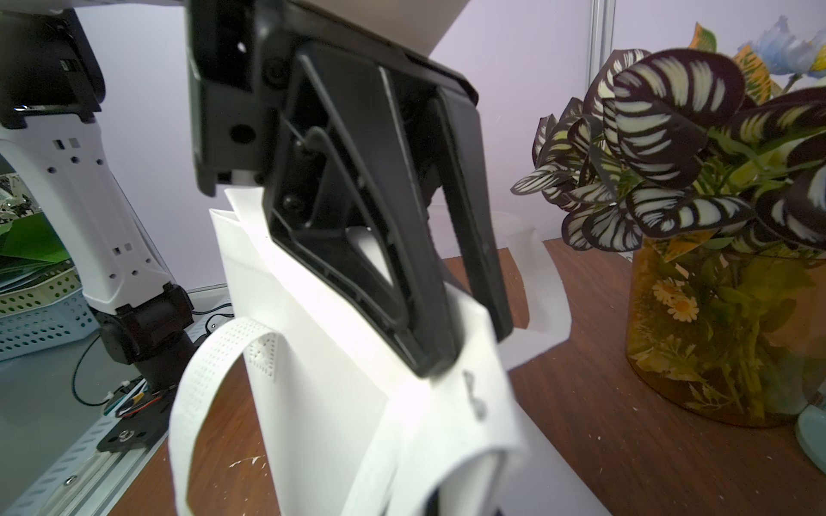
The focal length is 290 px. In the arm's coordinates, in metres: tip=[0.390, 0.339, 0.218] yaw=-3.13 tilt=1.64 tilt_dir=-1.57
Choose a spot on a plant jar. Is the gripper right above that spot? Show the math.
Plant jar: pixel (727, 312)
Going straight down, the gripper lands at: (427, 425)
Offset right in the image ≈ 0.231 m
Offset up in the image ≈ 0.134 m
Image right, in the arm's axes = (cos(yaw), sin(yaw)) = (cos(-3.13), sin(-3.13)) = (-1.000, -0.012)
Image up, in the arm's axes = (-sin(yaw), cos(yaw)) = (0.012, -1.000)
Move = offset right × image right + offset up × image up = 0.231 × (-1.000, -0.012) + 0.134 × (0.012, -1.000) = (-0.229, -0.137) m
New position = tip + move = (0.390, 0.339) + (-0.229, -0.137) = (0.161, 0.202) m
Distance to move = √((-0.229)² + (-0.137)²) = 0.267 m
Lined up (within 0.02 m)? 0.267 ≥ 0.02, so no
